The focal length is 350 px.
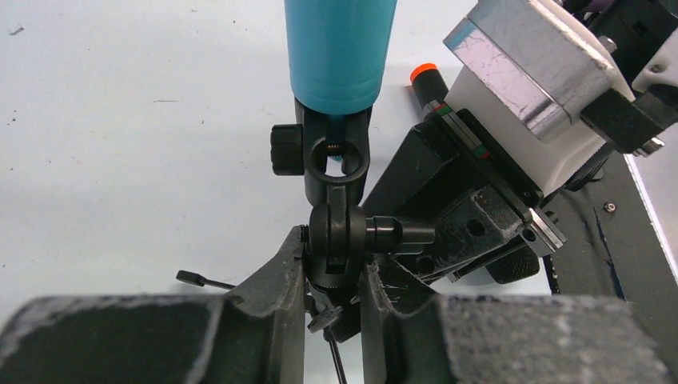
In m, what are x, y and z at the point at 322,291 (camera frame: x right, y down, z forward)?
(-0.008, 0.040, 0.139)

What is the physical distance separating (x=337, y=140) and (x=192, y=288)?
0.245 metres

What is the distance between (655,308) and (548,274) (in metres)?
0.097

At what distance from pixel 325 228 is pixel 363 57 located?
5.5 cm

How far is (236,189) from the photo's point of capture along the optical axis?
13.44 inches

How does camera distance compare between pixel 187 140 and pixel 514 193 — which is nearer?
pixel 514 193

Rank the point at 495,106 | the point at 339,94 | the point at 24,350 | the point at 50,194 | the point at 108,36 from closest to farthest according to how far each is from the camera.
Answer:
the point at 24,350 < the point at 339,94 < the point at 495,106 < the point at 50,194 < the point at 108,36

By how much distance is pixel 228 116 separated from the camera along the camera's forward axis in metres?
0.374

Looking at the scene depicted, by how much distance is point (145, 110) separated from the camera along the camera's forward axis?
370 millimetres

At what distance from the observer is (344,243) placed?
111mm

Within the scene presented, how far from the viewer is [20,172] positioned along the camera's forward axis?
33.2 cm

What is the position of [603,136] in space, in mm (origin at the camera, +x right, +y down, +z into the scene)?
(71, -15, 92)

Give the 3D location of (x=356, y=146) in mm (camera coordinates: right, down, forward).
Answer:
(5, -16, 118)

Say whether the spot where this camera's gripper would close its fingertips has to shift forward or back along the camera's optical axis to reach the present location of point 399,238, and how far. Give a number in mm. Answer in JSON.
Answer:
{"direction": "back", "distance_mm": 36}

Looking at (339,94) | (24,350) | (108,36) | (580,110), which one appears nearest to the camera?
(24,350)

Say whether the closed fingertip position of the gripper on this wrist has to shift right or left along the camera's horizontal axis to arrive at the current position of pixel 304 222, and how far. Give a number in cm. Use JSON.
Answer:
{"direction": "left", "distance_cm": 3.4}

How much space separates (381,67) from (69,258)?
33.4 cm

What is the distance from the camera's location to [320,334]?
29.4 centimetres

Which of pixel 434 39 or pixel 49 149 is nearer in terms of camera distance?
pixel 49 149

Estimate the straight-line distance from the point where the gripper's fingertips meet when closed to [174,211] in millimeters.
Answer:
239

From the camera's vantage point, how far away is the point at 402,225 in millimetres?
115

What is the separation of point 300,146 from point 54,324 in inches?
3.62

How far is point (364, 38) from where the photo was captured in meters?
0.102

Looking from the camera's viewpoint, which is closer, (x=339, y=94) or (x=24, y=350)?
(x=24, y=350)

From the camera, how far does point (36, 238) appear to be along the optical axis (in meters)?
0.309

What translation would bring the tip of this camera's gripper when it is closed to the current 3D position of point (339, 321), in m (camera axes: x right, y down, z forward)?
(0.001, 0.037, 0.000)

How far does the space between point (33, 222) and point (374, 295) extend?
37.2 centimetres
